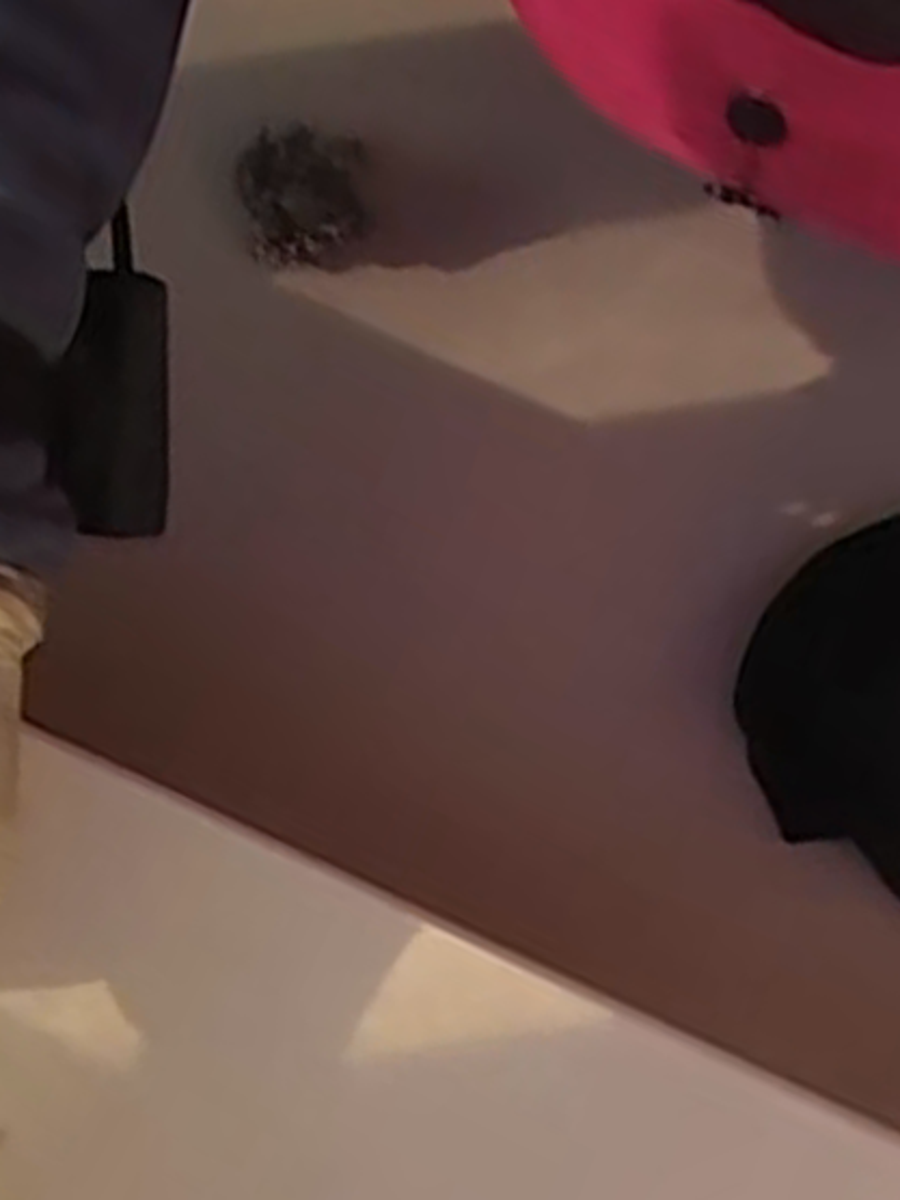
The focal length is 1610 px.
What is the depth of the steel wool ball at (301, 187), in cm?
55.7
